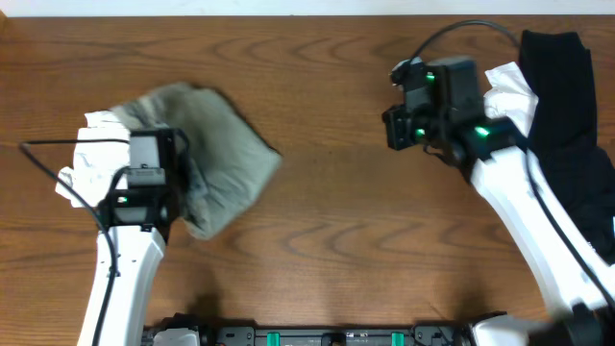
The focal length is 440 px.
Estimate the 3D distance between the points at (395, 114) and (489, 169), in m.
0.201
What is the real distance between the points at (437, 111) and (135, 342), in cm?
49.4
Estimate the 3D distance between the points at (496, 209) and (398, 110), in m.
0.222
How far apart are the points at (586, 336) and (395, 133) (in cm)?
37.1
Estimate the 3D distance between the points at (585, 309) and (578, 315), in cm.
1.0
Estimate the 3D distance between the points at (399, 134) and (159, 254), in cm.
38.8
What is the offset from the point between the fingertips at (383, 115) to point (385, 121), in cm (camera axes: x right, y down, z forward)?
0.2, 1.1, -1.1
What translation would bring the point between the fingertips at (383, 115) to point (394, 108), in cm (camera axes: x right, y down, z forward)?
0.3, -0.2, -7.8
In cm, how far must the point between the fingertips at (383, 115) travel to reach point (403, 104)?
8.5
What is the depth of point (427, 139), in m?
0.649
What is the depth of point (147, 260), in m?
0.494
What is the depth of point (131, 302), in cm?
45.6
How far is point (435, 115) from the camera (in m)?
0.629
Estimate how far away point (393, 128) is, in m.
0.674
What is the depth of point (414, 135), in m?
0.667
